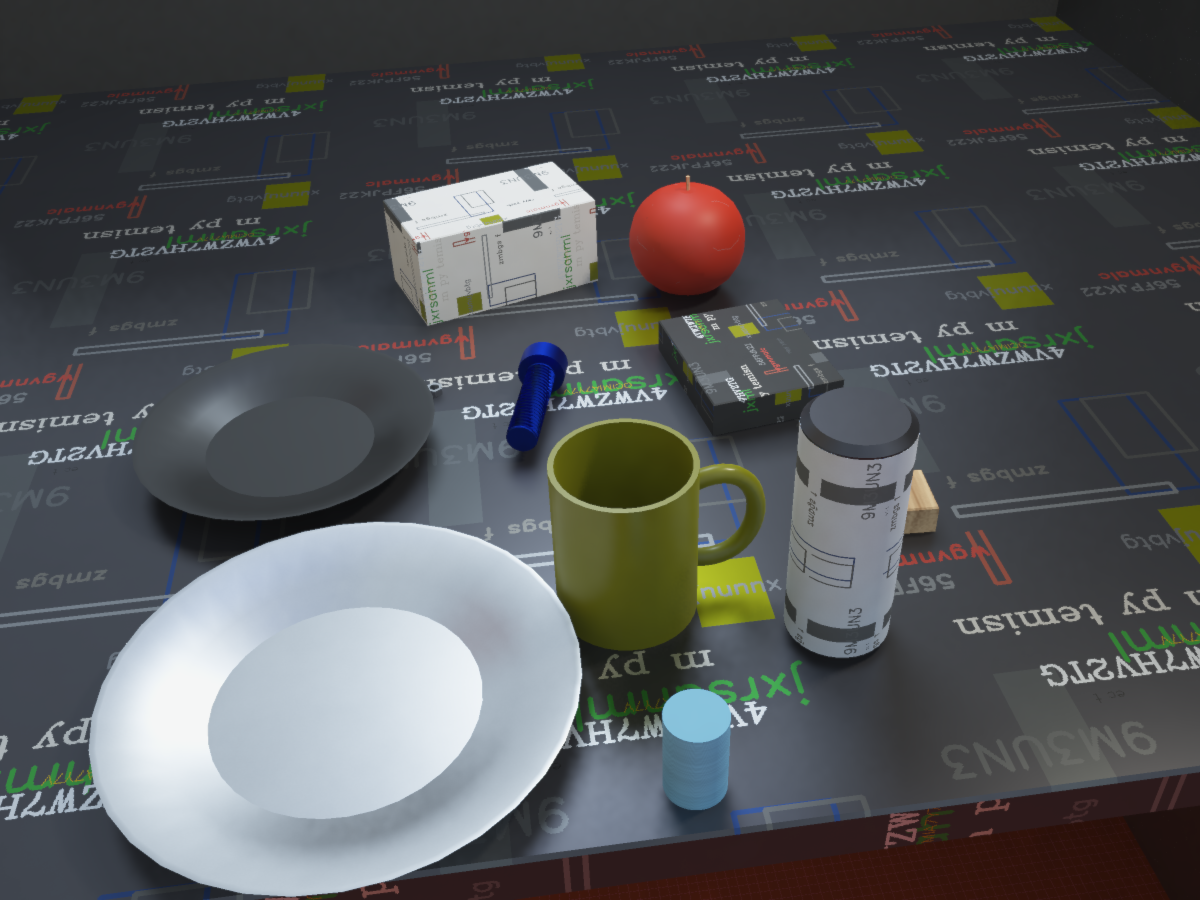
(1) The can at <848, 519> is how far from the camera (m)?
Solution: 0.547
(2) Which lies at the greater depth: the box at <746, 365> or the cylinder at <695, 748>?
Solution: box
(3) Please report the distance between the lens and the spot at pixel <372, 215>. I need it in m.
Solution: 1.020
